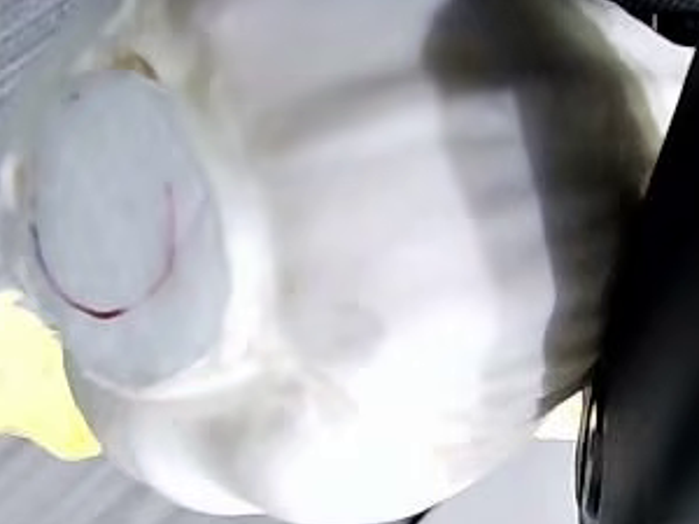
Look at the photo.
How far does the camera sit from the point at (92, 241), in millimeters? 79 mm
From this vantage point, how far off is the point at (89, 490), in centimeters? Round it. 140 cm
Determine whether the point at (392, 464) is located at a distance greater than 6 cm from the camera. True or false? true
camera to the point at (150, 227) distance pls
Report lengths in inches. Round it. 3 in
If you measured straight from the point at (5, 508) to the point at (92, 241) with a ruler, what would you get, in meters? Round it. 1.35 m
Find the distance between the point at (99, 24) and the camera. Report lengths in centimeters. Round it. 8 cm
